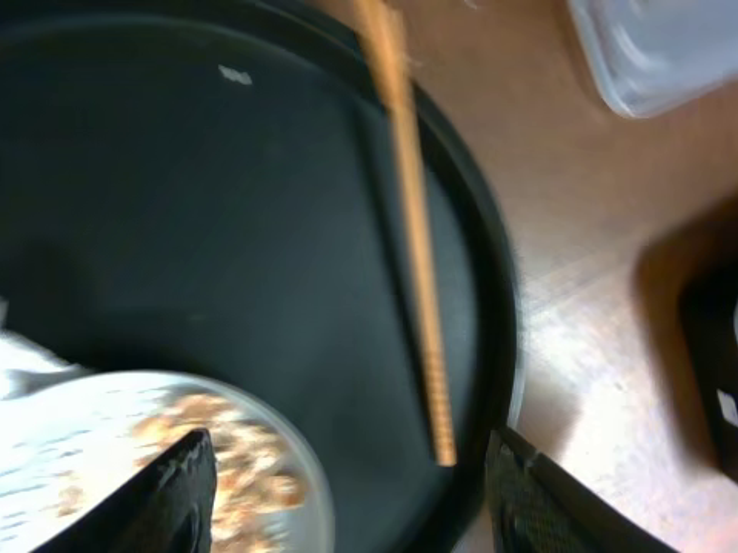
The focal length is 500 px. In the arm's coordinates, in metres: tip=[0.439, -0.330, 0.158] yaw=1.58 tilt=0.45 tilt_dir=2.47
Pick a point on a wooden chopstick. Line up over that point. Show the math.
Wooden chopstick: at (382, 33)
Spot straight below the gripper: (256, 309)
Error right in the picture: about 0.063 m
Error up in the picture: about 0.139 m
Picture right, in the arm's axes = (cos(yaw), sin(yaw)) = (cos(1.58), sin(1.58)) = (-0.009, 1.000)
Picture up, in the arm's axes = (-sin(yaw), cos(yaw)) = (-1.000, -0.009)
Move = error right * picture right + error up * picture up = 0.063 * (-0.009, 1.000) + 0.139 * (-1.000, -0.009) = (-0.140, 0.062) m
Goal = tip + move = (0.439, -0.330) + (-0.140, 0.062) = (0.299, -0.268) m
Distance to move = sqrt((-0.140)^2 + 0.062^2) = 0.153 m
Lined up before moving (within 0.02 m)? 0.153 >= 0.02, so no
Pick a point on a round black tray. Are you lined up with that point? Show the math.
Round black tray: at (154, 131)
Spot straight below the gripper: (256, 309)
Error right in the picture: about -0.045 m
Error up in the picture: about 0.085 m
Picture right, in the arm's axes = (cos(yaw), sin(yaw)) = (cos(1.58), sin(1.58)) = (-0.009, 1.000)
Picture up, in the arm's axes = (-sin(yaw), cos(yaw)) = (-1.000, -0.009)
Move = error right * picture right + error up * picture up = -0.045 * (-0.009, 1.000) + 0.085 * (-1.000, -0.009) = (-0.085, -0.046) m
Goal = tip + move = (0.439, -0.330) + (-0.085, -0.046) = (0.354, -0.376) m
Distance to move = sqrt((-0.085)^2 + (-0.046)^2) = 0.097 m
Lined up (within 0.02 m)? 0.097 >= 0.02, so no
